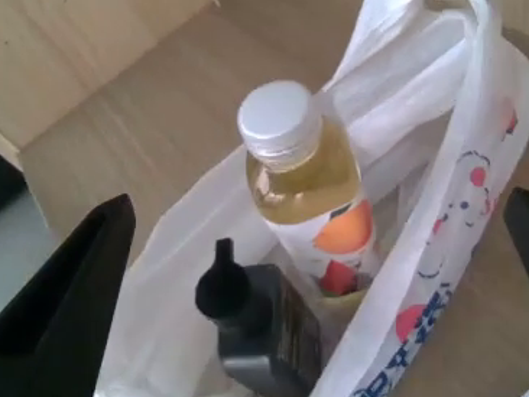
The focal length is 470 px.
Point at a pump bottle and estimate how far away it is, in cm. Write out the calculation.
Position in the image: (257, 328)
Opposite edges: (231, 377), (286, 277)
Size in the image = √((286 - 231)² + (377 - 277)²) = 114 px
Physical size ≈ 6.4 cm
Depth = focal length · physical size / size in the image = 470 · 6.4 / 114 = 26.4 cm
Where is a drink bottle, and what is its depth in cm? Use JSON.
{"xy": [302, 176], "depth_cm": 23.9}
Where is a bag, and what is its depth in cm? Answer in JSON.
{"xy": [440, 285], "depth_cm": 27.6}
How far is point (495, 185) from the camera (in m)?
0.286
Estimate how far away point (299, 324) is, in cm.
28.8
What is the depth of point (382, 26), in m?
0.326
